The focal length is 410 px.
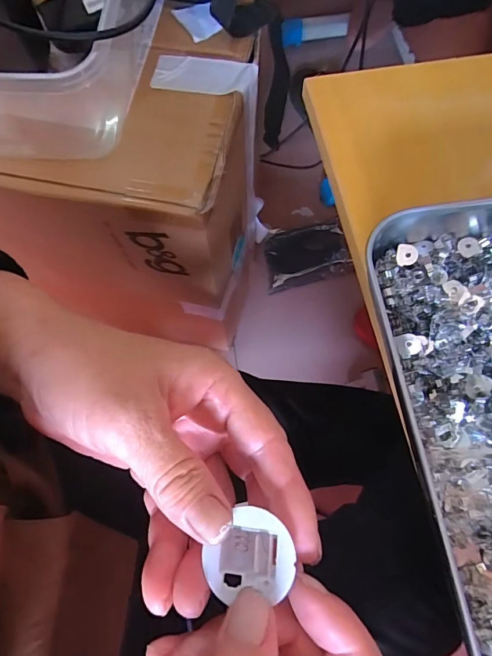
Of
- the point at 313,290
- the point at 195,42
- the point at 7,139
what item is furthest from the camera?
the point at 313,290

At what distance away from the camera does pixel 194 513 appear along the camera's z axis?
0.141m

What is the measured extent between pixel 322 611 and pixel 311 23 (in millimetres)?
1185

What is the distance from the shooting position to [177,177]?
348 millimetres

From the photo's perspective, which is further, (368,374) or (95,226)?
(368,374)

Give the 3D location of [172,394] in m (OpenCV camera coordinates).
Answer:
(-0.029, 0.026, 0.160)

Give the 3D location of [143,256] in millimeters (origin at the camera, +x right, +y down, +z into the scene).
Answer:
(-106, -73, 419)

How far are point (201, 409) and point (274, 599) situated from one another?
71 millimetres

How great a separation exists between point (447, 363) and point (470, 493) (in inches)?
2.64

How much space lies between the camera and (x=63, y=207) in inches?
13.98

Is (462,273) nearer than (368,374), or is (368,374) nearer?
(462,273)

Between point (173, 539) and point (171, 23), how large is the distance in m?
0.459

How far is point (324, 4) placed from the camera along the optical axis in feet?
3.642

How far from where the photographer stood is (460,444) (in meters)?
0.214

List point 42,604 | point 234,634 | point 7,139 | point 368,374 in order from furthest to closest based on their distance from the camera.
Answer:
point 368,374 > point 7,139 > point 42,604 > point 234,634

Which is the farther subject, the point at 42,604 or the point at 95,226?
the point at 95,226

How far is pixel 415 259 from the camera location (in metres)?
0.230

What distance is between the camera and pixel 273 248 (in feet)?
2.672

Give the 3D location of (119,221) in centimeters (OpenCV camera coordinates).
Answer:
(-11.2, -9.5, 36.1)

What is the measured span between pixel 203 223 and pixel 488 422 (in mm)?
245

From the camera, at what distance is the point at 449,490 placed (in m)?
0.211

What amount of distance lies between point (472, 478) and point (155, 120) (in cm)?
37.5

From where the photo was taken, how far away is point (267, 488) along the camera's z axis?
156 mm
